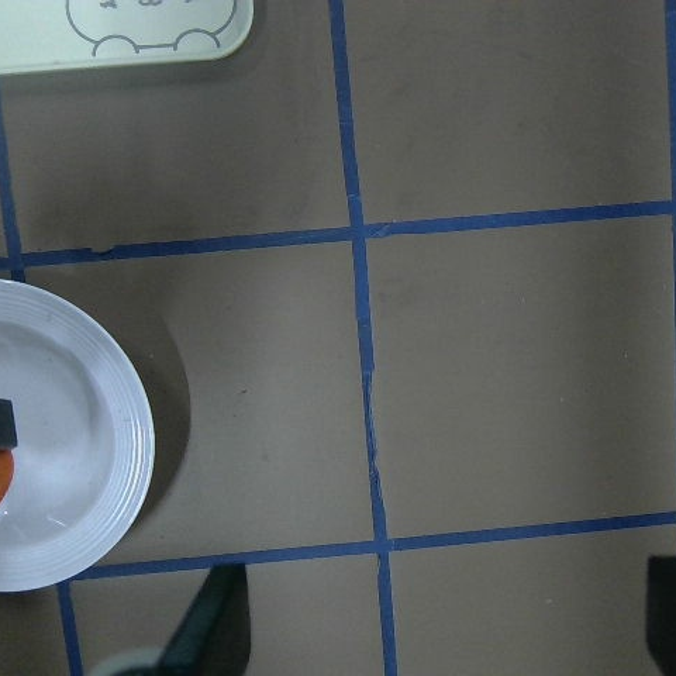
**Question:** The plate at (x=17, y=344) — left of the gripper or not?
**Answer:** Yes.

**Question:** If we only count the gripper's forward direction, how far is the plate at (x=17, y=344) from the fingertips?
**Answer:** About 30.0 cm.

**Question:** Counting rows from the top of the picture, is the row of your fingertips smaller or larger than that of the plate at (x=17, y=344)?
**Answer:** Larger.

